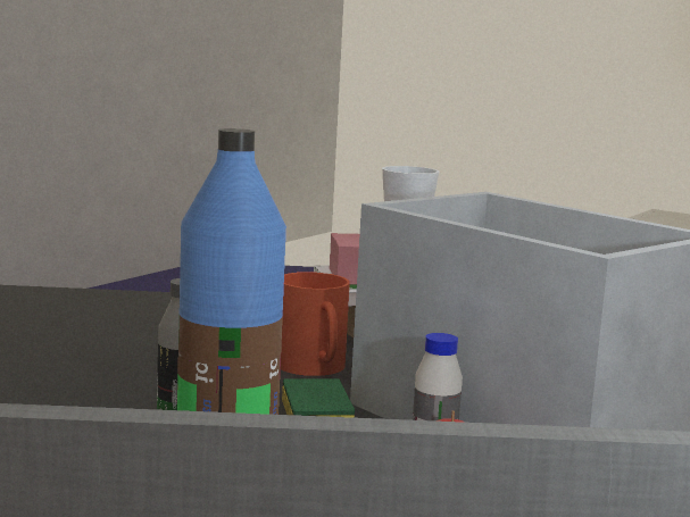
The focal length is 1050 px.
The spot at (661, 469) sits 56.9 centimetres from the camera.
The real-world distance between the spot at (661, 469) and the spot at (300, 409) is approximately 52.2 centimetres.
For the bottle at pixel (231, 288) versus the sponge at pixel (316, 398), closer to the camera is the bottle.
Of the mug at pixel (314, 323) and the spot at (442, 342), the shallower in depth is the spot at (442, 342).
The scene depth at the spot at (427, 294) is 103.8 centimetres.
The camera is separated from the spot at (622, 369) by 93.0 centimetres.
The distance between the camera and the spot at (65, 390) comes out to 113.1 centimetres.
